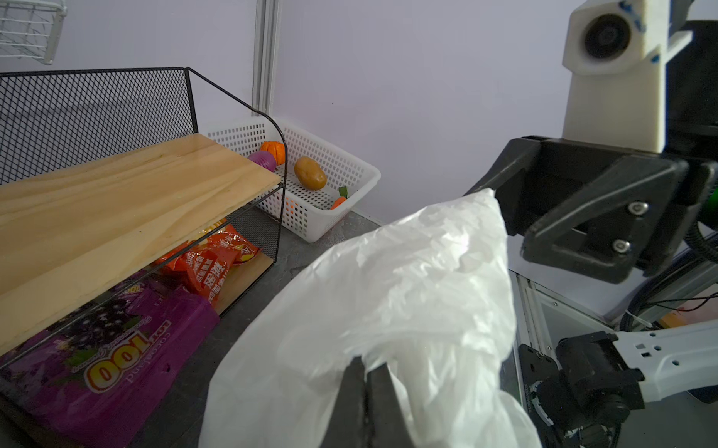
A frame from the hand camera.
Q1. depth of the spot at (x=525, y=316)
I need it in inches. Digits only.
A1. 22.4

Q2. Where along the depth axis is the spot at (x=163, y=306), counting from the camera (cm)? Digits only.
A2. 29.2

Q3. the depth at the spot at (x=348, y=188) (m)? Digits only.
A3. 0.662

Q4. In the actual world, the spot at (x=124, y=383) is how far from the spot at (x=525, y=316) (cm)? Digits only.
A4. 66.5

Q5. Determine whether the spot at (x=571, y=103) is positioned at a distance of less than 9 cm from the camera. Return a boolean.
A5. False

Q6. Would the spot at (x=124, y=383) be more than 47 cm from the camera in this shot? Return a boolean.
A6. False

